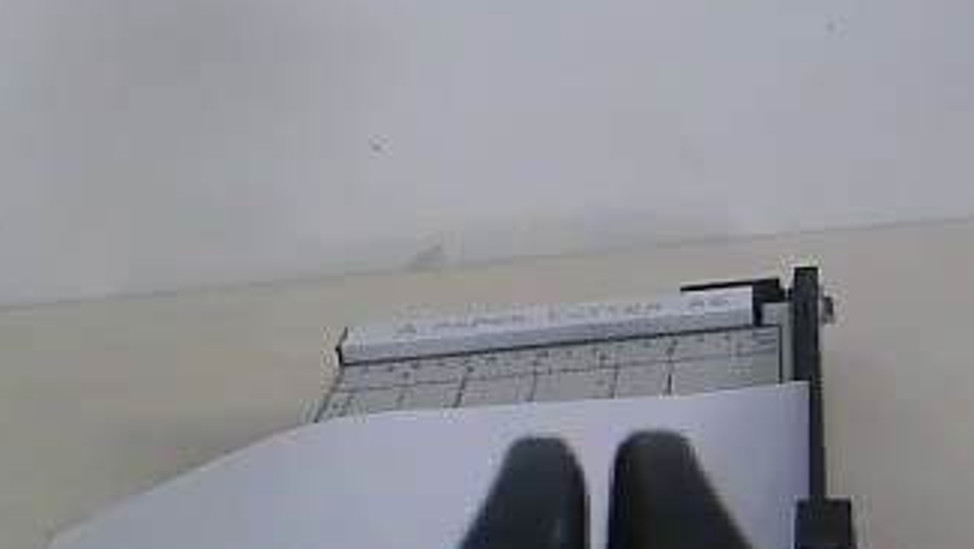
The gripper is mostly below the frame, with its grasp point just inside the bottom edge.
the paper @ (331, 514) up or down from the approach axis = down
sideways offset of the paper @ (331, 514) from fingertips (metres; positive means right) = -0.084
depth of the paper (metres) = 0.477
